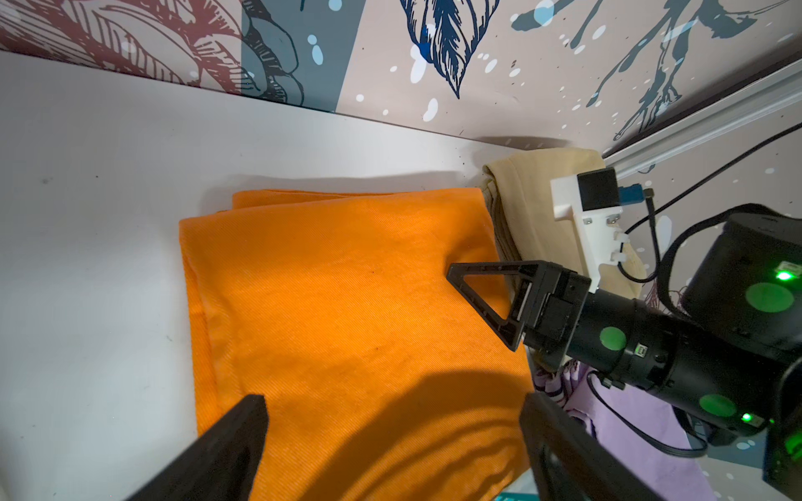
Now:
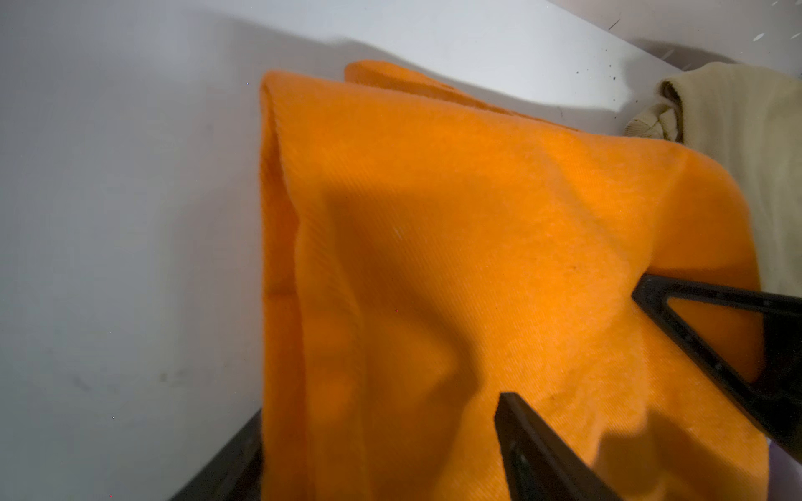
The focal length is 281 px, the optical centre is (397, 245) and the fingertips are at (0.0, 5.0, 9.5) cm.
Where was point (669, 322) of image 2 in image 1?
[463, 291]
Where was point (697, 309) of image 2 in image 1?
[483, 280]
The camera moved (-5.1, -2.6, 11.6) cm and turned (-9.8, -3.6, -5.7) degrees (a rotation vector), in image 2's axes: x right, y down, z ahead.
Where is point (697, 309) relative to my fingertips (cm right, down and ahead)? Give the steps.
Match in image 1: (483, 280)
Lens distortion: small
Without the rotation = (483, 280) rotated by (9.8, 3.6, 5.7) degrees = (500, 241)
Shift in x = 500 − 697 = -197 px
Pixels from centre = 500 − 397 = 103 px
Depth = (focal length × move right − pixels from centre × move ahead) / shift = (281 × (-5.1) − 103 × 11.6) / (-197) = (-1433.1 − 1194.8) / (-197) = -2627.9 / (-197) = 13.3 cm
Right of the camera ≈ 14.3 cm
Down from the camera ≈ 2.9 cm
Offset = (right, down, depth) − fingertips = (14.3, 2.9, 13.3) − (0.0, 5.0, 9.5) = (14.3, -2.1, 3.8) cm
Between the fingers? no
